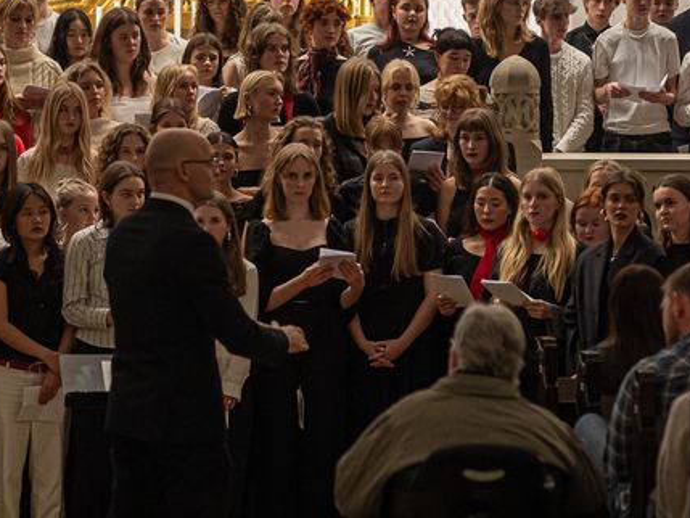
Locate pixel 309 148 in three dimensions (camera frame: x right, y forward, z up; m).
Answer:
(-0.15, 10.22, 0.46)

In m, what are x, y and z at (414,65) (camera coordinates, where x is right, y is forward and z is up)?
(0.36, 12.51, 1.00)

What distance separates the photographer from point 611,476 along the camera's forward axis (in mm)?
7541

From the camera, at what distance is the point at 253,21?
12508 millimetres

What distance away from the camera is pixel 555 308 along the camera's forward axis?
10.1 metres

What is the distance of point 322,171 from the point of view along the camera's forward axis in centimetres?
1045

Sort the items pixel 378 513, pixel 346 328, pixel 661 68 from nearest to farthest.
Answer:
1. pixel 378 513
2. pixel 346 328
3. pixel 661 68

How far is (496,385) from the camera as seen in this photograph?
6604 millimetres

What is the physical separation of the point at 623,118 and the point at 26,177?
412 centimetres

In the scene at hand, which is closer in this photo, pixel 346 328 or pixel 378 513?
pixel 378 513

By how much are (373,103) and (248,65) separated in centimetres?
89

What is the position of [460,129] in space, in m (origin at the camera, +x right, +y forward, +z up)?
(0.52, 10.89, 0.58)

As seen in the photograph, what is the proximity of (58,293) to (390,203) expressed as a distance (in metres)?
1.44

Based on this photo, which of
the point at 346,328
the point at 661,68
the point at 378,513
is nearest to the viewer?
the point at 378,513

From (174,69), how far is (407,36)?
197 cm

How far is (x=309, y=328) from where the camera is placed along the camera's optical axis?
33.8ft

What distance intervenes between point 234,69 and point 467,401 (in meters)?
5.73

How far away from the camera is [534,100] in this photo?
12254 millimetres

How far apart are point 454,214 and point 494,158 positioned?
31 centimetres

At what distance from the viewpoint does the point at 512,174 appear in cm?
1128

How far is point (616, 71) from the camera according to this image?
13.8m
